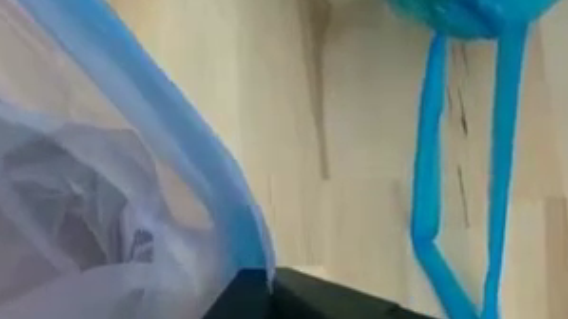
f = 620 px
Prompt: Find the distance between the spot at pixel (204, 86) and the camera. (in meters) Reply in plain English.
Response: The spot at pixel (204, 86) is at a depth of 0.360 meters.

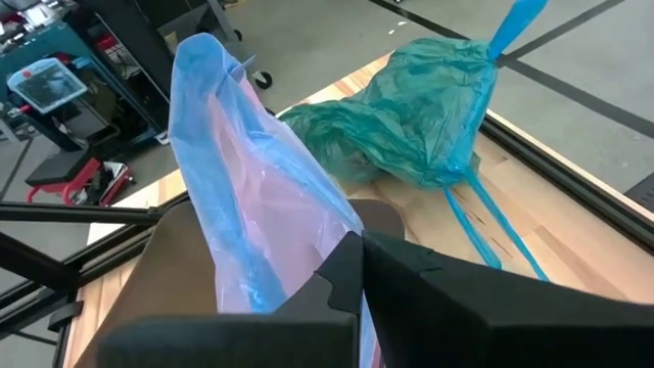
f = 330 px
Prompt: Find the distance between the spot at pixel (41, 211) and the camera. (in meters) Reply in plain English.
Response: The spot at pixel (41, 211) is at a depth of 0.478 meters.

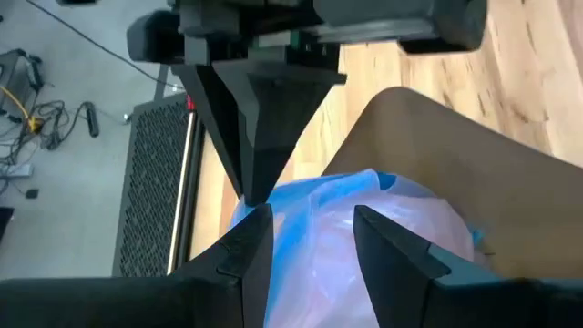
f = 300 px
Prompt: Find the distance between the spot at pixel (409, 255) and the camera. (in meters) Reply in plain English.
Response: The spot at pixel (409, 255) is at a depth of 0.068 meters.

